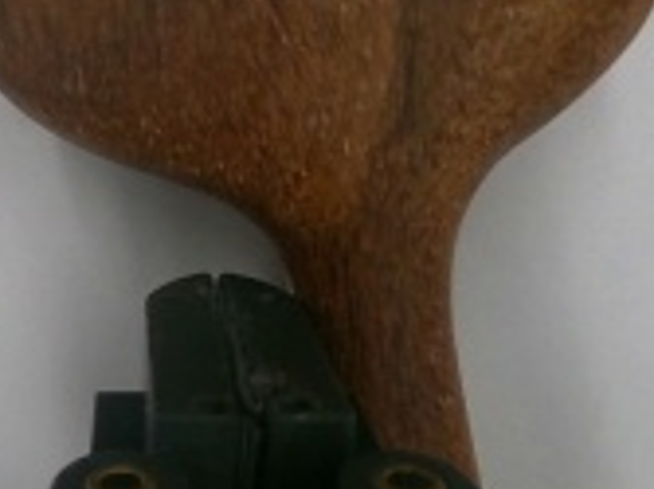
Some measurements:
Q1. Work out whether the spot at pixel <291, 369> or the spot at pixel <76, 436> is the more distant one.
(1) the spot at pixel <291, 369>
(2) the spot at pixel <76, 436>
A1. (2) the spot at pixel <76, 436>

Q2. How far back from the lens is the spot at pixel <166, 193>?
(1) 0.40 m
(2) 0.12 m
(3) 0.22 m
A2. (2) 0.12 m

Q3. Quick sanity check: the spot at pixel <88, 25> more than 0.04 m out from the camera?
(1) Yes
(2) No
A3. (1) Yes

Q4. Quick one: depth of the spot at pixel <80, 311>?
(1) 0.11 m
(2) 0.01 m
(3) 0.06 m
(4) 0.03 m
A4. (1) 0.11 m

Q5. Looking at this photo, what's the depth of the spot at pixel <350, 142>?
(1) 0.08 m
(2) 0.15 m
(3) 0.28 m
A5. (1) 0.08 m

